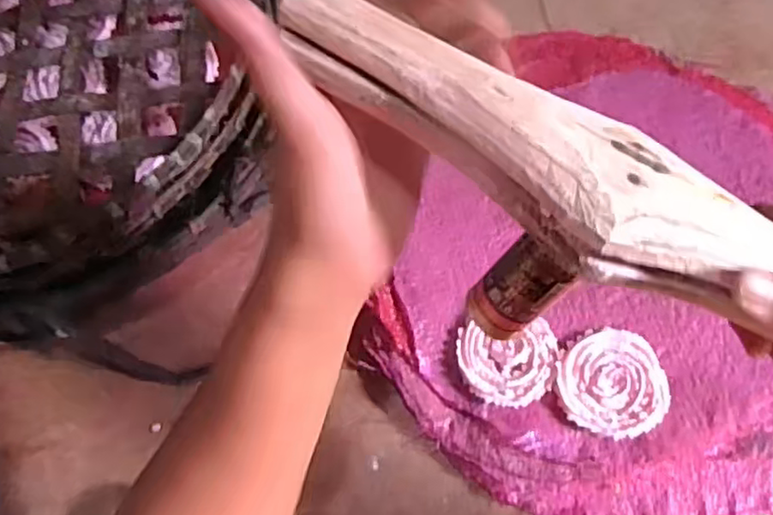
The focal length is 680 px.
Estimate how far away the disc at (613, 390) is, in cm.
50.6
